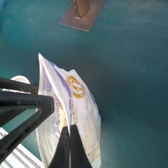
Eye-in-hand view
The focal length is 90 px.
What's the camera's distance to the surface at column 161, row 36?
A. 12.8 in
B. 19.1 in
A.
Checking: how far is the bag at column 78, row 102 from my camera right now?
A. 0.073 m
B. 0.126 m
B.
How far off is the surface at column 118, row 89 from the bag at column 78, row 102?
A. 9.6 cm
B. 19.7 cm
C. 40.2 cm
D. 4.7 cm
B.
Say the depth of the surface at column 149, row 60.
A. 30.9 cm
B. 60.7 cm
A.
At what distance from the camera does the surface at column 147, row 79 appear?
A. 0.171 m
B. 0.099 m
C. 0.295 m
C.
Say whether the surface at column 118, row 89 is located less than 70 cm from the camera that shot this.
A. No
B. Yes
B.
